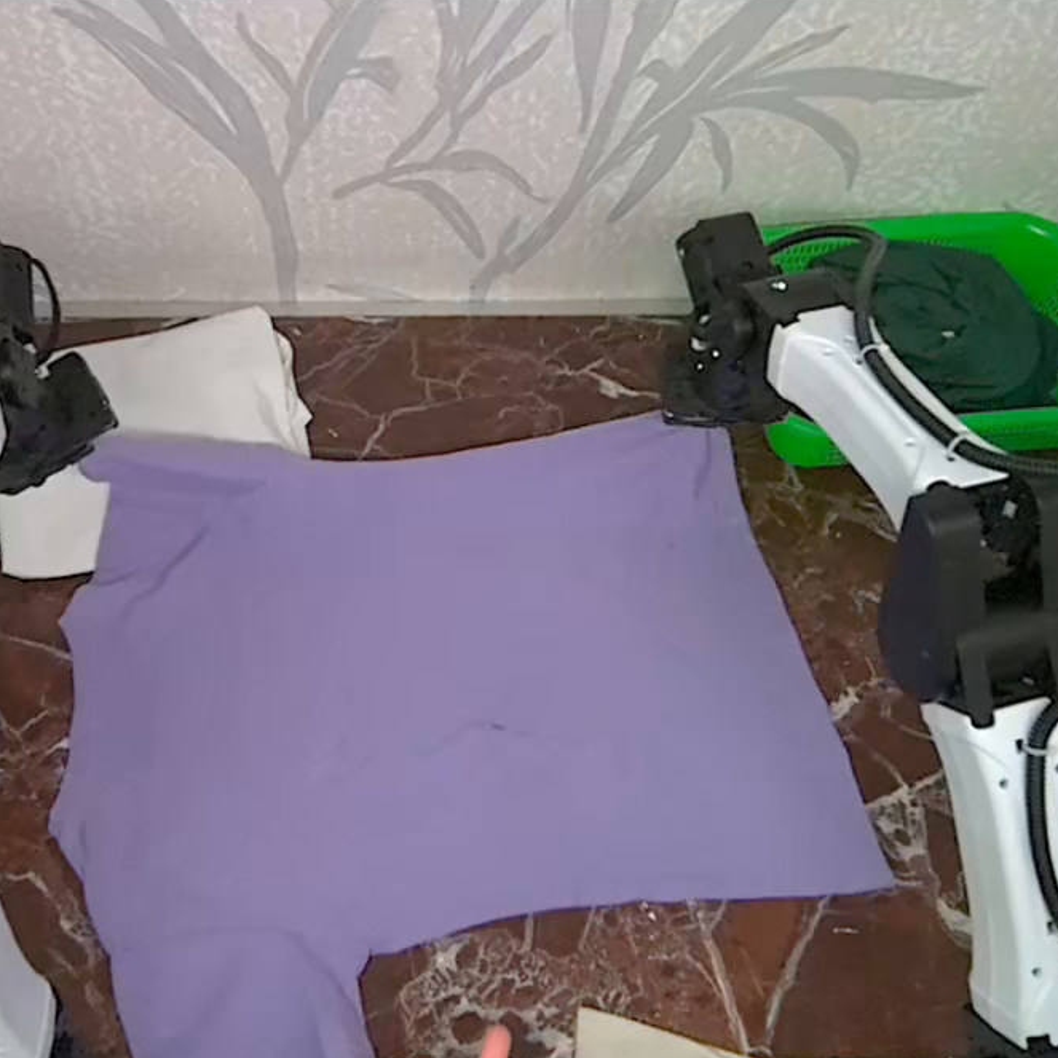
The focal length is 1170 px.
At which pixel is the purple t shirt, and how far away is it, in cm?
(308, 730), 92.3 cm
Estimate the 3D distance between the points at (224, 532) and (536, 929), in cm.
41.9
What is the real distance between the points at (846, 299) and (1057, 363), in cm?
50.4
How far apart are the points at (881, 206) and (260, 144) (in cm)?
63.1
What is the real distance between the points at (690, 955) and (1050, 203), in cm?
83.4
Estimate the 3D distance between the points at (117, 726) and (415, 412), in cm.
40.8
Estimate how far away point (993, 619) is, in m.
0.642
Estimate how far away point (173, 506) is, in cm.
103.4
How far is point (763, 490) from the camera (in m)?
1.100
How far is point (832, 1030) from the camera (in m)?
0.800
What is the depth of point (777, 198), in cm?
119.0
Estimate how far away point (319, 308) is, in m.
1.273
